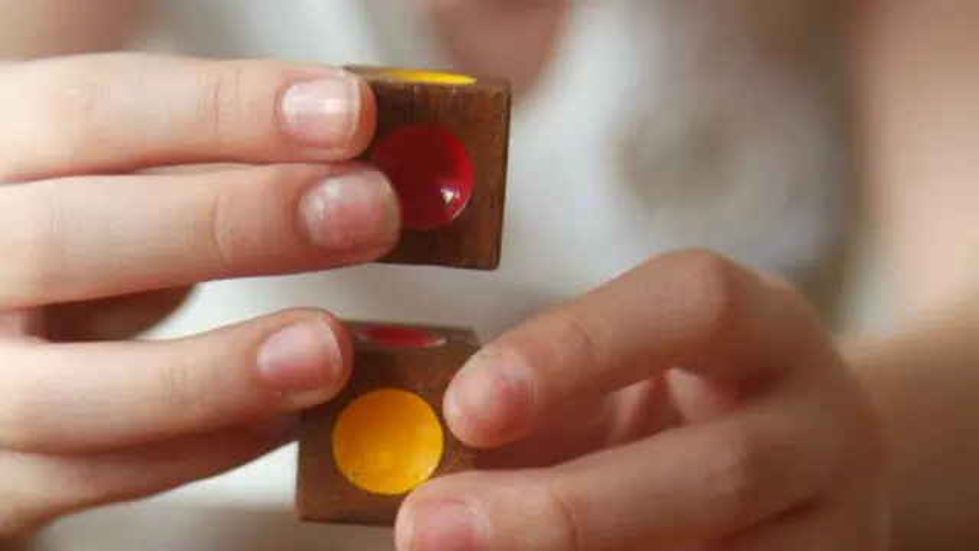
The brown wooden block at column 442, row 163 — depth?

Around 22.3 centimetres

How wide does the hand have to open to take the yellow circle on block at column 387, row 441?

Around 1.5 centimetres

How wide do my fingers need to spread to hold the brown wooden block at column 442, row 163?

Around 2.6 centimetres

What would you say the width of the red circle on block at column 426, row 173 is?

Around 1.4 centimetres

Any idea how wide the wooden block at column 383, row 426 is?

Around 2.1 centimetres

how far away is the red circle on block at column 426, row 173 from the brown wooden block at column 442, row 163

Around 0.3 centimetres

